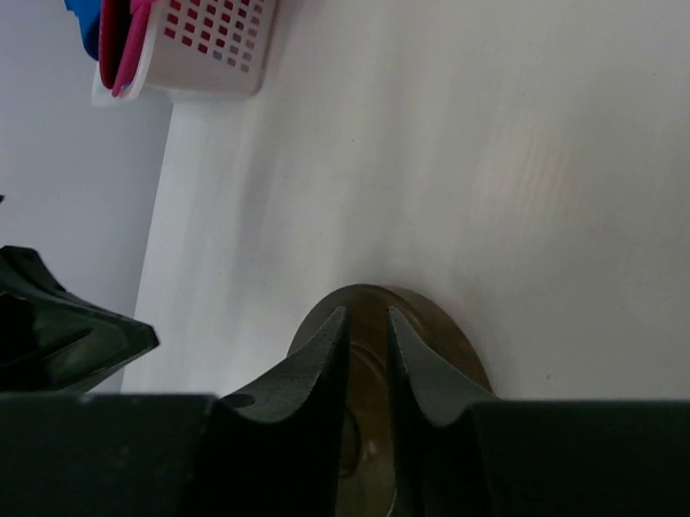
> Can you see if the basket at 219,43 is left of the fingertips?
Yep
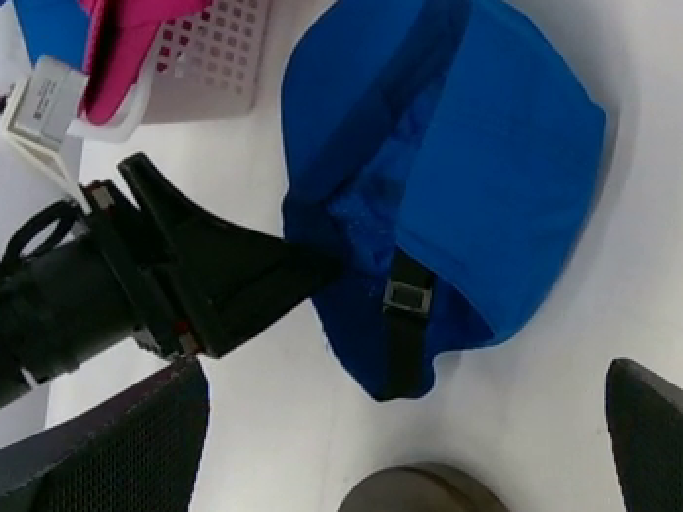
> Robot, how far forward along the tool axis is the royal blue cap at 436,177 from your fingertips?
6.2 inches
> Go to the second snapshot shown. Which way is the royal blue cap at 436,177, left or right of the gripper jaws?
Right
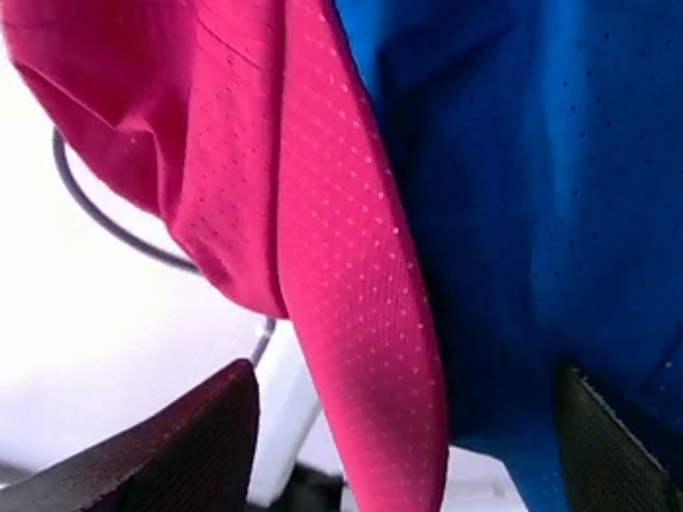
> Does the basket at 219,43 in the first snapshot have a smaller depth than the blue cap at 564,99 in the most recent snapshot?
Nope
